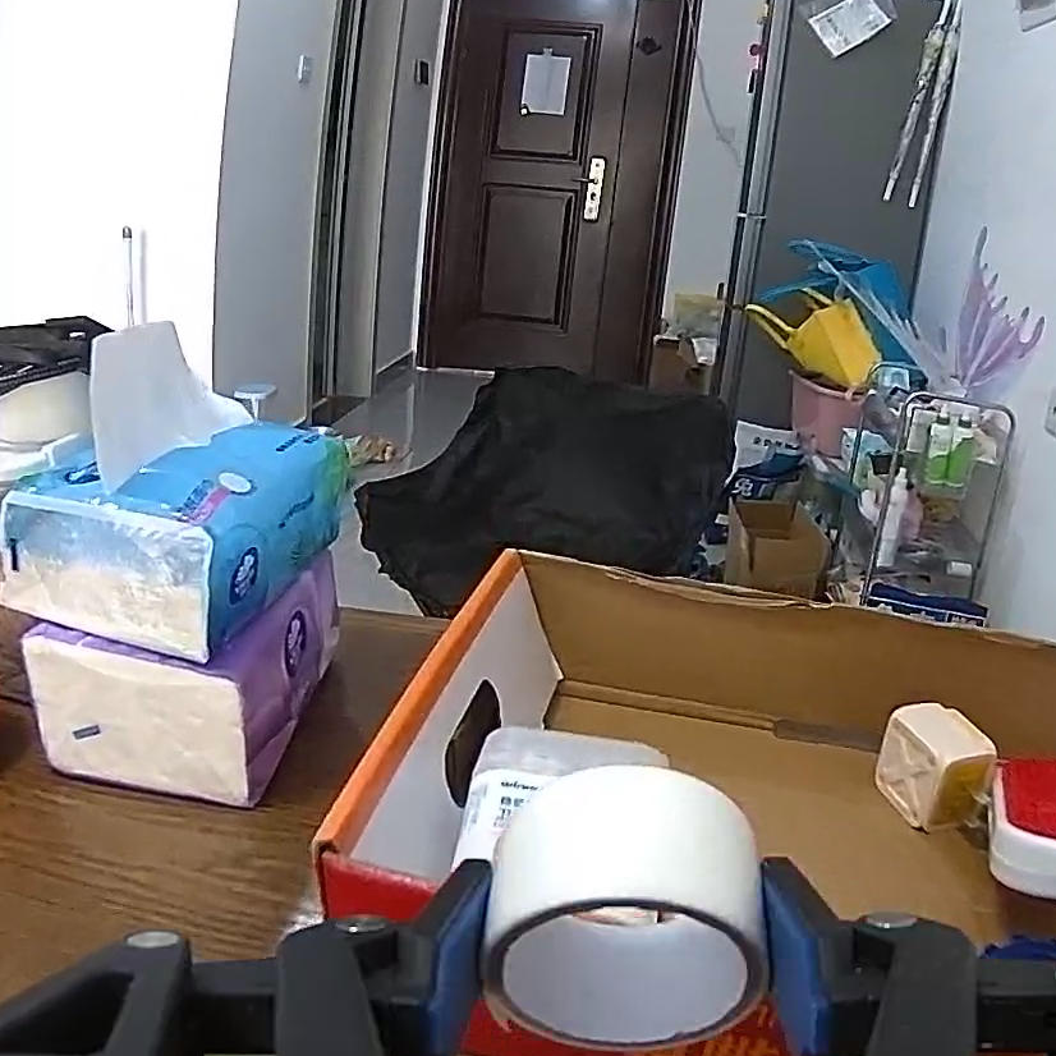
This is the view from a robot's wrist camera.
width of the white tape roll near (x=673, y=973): 37 millimetres
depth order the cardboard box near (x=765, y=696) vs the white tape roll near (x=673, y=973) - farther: the cardboard box
